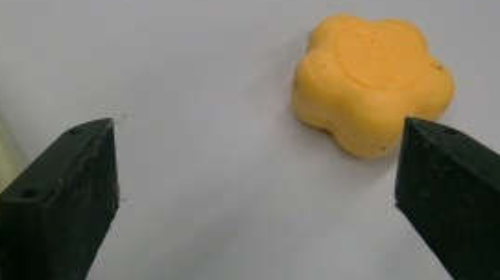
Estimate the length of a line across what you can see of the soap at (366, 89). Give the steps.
Actual span ≈ 6.1 cm
Edge pixels: (333, 137), (411, 25)
Span in pixels = sqrt((411 - 333)^2 + (137 - 25)^2) = 136 px
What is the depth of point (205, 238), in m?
0.155
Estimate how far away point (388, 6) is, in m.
0.234
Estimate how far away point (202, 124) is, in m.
0.185
